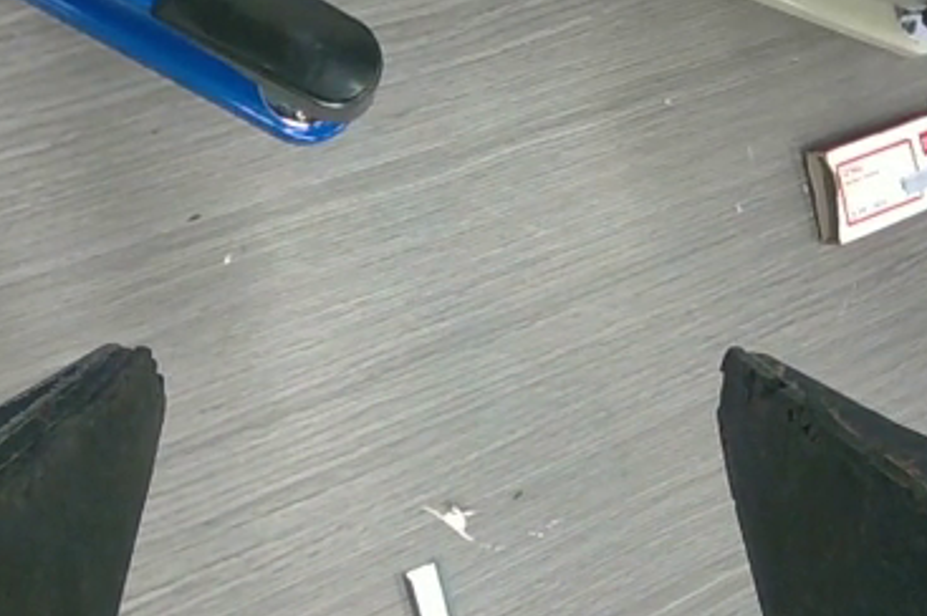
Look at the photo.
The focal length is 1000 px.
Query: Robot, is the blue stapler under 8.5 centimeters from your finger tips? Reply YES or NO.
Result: NO.
